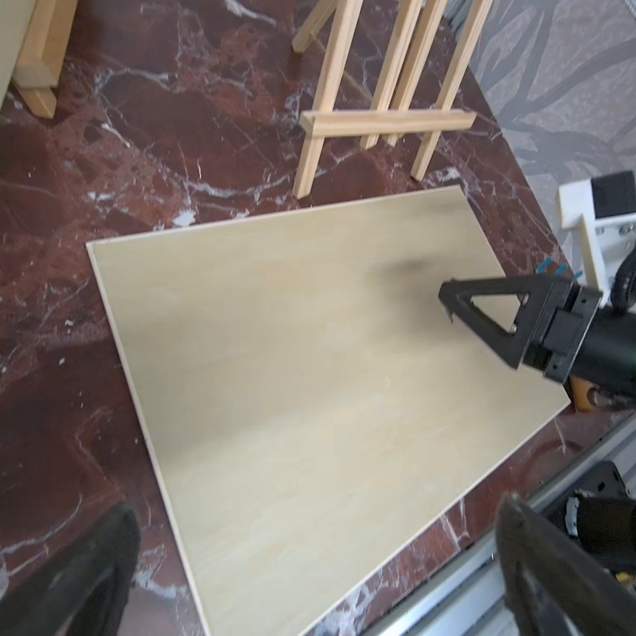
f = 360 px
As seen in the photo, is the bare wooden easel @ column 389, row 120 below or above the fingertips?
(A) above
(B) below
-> A
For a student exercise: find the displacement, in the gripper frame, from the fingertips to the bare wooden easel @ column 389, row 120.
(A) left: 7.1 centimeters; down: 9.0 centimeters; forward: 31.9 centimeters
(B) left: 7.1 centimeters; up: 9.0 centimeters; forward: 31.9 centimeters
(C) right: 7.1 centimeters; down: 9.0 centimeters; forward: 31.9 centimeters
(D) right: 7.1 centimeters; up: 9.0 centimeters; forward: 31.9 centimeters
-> D
